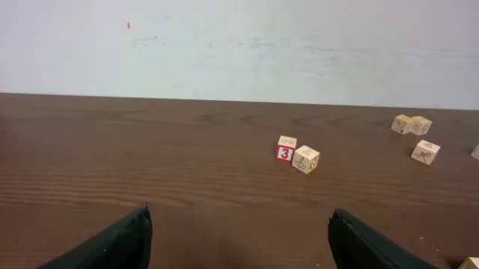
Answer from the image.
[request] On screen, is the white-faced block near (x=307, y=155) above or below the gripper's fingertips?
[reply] The white-faced block near (x=307, y=155) appears above the gripper's fingertips in the photo.
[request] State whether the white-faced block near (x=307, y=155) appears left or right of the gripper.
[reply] Right, as far as I can tell.
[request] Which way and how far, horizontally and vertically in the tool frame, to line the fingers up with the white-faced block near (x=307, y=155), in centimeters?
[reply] Go 10.3 centimeters right and 12.4 centimeters down.
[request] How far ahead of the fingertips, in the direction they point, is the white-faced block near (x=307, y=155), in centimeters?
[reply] Approximately 25.7 centimeters.
